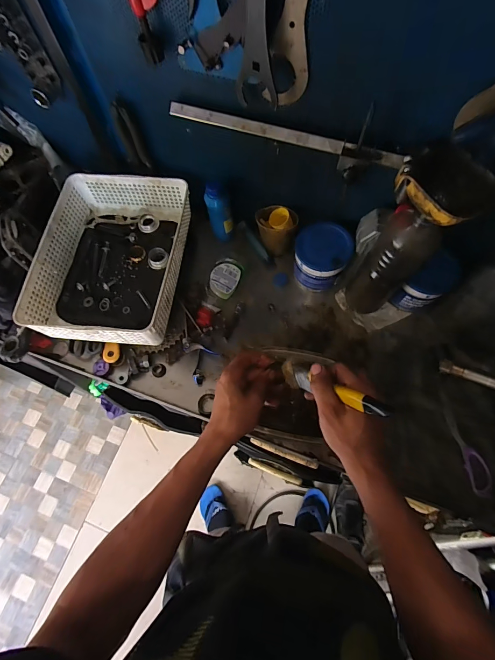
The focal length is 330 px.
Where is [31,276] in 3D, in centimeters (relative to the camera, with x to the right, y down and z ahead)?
(-38.2, -9.5, 58.5)

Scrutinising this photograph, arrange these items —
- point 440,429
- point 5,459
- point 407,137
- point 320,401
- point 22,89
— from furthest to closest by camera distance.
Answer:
point 5,459
point 22,89
point 440,429
point 407,137
point 320,401

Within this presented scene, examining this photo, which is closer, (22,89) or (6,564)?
(22,89)

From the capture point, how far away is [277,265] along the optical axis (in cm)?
69.6

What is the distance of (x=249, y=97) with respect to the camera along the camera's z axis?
1.532 ft

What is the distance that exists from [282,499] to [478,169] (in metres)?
1.229

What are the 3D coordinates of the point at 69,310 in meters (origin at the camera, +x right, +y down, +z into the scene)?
(-0.342, -0.038, 0.637)

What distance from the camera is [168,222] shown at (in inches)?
27.58

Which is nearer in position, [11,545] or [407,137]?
[407,137]

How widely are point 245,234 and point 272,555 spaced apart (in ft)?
1.922

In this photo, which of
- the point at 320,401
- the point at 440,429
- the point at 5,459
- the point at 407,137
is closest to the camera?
the point at 320,401

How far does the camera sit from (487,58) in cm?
35.0

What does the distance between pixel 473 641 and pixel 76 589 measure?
1.210ft

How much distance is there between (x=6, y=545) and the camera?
1.267m

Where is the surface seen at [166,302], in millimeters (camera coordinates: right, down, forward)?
(-145, -49, 593)

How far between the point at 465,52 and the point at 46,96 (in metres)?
0.634

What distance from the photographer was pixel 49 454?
139.1 centimetres

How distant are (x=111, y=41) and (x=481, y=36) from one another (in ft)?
1.575

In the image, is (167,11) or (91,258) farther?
(91,258)

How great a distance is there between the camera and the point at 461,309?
1.885ft

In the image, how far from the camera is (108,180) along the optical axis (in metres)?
0.661

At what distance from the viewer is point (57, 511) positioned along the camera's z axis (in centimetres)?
130.3

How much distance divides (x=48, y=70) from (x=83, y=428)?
1.286 meters
